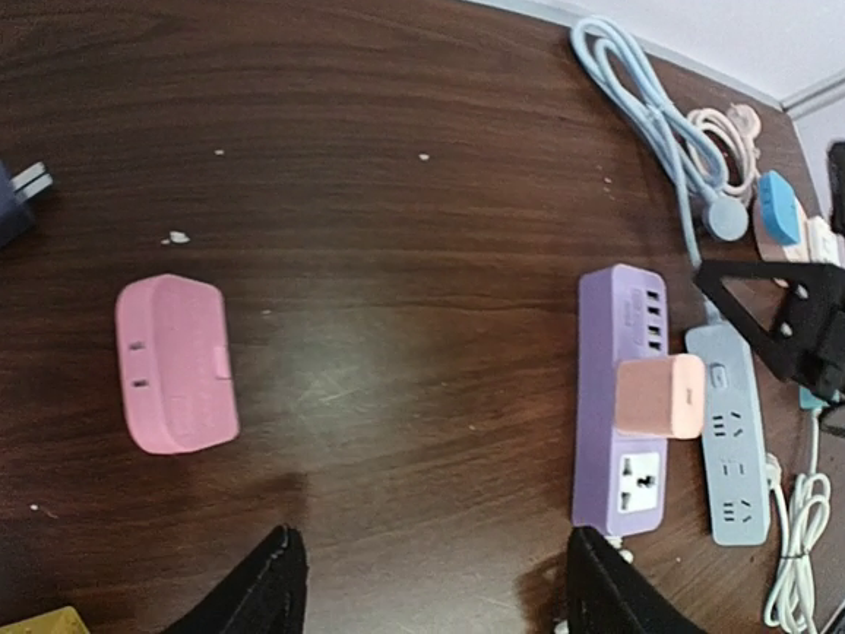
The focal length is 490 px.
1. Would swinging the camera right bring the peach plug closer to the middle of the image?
yes
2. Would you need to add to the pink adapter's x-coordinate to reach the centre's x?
yes
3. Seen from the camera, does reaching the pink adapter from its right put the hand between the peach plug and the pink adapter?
yes
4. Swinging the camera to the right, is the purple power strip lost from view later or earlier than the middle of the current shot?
later
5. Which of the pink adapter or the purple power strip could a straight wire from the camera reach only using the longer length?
the purple power strip
